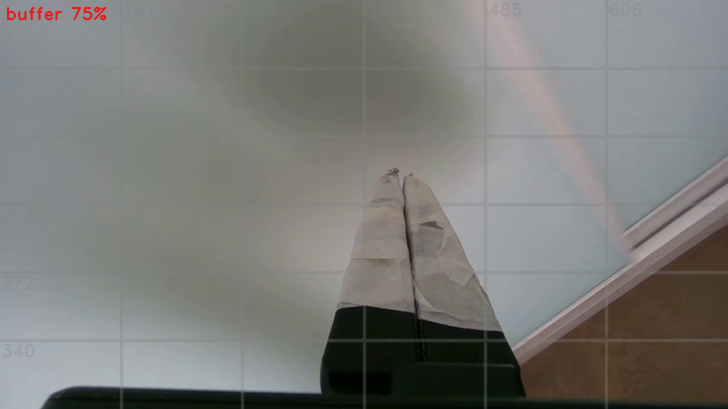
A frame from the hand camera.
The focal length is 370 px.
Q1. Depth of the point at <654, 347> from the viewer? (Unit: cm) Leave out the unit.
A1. 57.9

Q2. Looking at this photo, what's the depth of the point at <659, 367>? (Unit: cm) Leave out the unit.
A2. 57.7

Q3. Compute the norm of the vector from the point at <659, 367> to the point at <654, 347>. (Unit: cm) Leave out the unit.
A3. 3.1

